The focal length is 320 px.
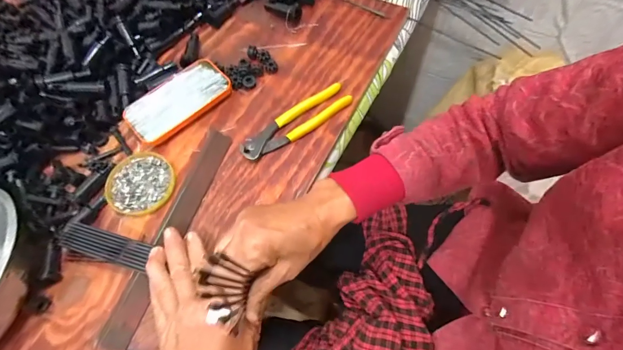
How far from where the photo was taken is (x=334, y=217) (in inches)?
12.32

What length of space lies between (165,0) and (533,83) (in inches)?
21.25

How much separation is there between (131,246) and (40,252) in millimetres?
117

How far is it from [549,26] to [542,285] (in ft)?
2.090

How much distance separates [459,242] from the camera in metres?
0.473

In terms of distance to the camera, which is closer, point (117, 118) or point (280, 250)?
point (280, 250)

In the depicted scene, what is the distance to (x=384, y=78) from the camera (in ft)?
1.705

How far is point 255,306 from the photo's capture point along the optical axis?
30.4 cm

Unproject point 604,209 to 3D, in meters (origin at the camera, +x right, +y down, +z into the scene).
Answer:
(0.174, 0.020, 0.192)

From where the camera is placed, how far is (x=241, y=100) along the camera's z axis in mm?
474

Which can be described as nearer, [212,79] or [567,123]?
[567,123]

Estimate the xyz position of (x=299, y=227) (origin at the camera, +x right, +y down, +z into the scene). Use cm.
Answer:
(-1.1, 4.9, 29.9)

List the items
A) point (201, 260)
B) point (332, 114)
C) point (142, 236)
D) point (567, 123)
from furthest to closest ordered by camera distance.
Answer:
point (332, 114)
point (142, 236)
point (201, 260)
point (567, 123)

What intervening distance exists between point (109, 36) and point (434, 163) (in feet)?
1.575

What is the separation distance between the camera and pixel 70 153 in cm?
45.0

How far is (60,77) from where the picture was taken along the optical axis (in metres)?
0.457

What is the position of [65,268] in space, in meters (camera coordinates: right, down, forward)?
(-0.288, 0.110, 0.380)

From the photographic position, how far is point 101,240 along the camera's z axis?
14.27 inches

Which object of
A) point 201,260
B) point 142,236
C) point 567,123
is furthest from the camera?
point 142,236

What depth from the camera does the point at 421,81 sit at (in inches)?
40.97

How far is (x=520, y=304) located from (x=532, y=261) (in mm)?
42

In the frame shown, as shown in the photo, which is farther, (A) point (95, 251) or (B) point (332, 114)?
(B) point (332, 114)

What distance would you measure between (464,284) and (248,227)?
0.308 m
